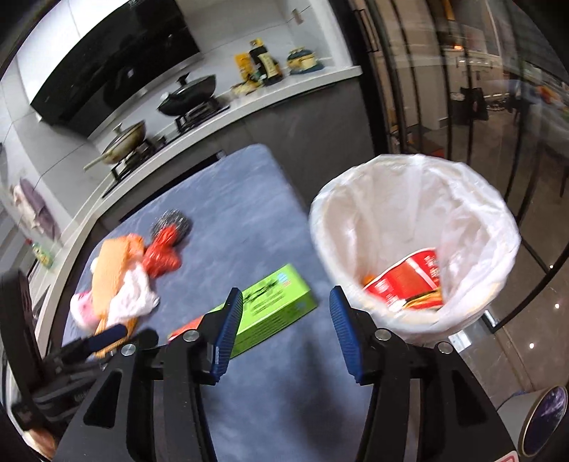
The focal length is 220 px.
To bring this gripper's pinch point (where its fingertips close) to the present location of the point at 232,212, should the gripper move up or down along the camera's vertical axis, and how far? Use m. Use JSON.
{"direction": "up", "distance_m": 0.079}

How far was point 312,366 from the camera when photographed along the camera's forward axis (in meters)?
0.158

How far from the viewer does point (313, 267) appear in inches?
8.82

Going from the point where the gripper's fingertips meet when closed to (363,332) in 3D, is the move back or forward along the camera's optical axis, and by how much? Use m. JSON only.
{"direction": "back", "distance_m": 0.050}

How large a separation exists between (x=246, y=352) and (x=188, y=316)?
0.311 feet

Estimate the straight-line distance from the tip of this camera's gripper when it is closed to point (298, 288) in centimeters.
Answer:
5.2

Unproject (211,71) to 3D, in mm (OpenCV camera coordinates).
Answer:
(-426, -961, 942)

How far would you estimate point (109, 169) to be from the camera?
1.066 m

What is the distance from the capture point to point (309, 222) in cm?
27.0

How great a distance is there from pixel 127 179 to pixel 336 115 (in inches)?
35.33

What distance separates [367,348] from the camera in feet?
0.231

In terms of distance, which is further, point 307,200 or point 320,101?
point 307,200

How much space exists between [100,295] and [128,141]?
2.949 ft

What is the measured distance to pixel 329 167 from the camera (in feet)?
3.119

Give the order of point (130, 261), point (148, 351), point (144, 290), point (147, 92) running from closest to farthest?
point (148, 351), point (144, 290), point (130, 261), point (147, 92)

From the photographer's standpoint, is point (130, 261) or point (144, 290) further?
point (130, 261)

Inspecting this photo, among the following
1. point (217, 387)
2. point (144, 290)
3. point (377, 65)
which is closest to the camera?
point (217, 387)

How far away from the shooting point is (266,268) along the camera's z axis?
9.57 inches

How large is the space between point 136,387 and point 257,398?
13.5cm

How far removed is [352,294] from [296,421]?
0.398ft

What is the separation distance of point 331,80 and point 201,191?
2.157ft

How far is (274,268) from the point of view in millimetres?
240

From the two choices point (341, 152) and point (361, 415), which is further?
point (341, 152)

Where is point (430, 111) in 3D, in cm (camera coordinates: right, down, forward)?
(129.4, -114.4, 141.3)

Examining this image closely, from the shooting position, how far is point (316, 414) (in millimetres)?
128

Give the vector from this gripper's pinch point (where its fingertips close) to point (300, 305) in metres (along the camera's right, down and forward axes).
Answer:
(0.011, 0.020, 0.052)

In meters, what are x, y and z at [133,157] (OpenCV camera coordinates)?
(-0.796, -0.423, 0.892)
